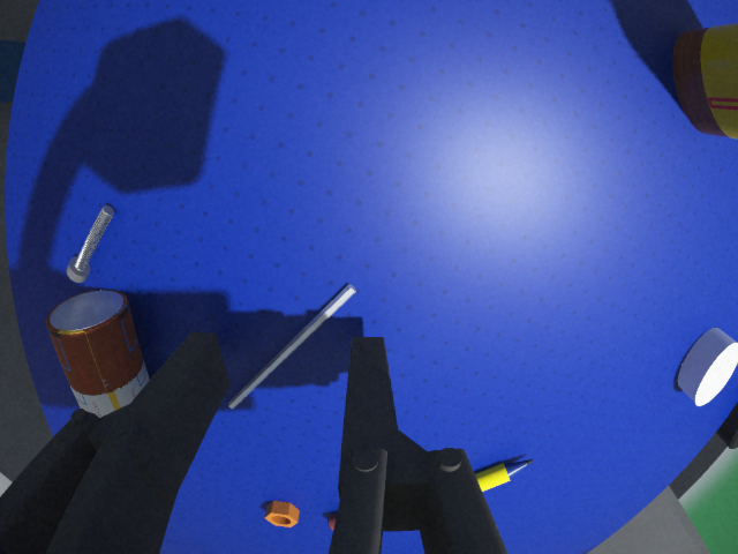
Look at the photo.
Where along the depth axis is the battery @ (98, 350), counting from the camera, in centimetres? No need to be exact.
8 centimetres
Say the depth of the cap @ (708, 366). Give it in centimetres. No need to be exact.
11 centimetres
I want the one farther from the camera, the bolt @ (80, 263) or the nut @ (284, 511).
the nut
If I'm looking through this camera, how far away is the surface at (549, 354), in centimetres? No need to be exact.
12 centimetres
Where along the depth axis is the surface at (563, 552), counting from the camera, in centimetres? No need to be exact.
22 centimetres
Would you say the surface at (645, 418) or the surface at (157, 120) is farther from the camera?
the surface at (645, 418)
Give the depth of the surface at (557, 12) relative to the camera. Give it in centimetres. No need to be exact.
7 centimetres
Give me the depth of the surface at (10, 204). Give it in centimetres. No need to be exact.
9 centimetres
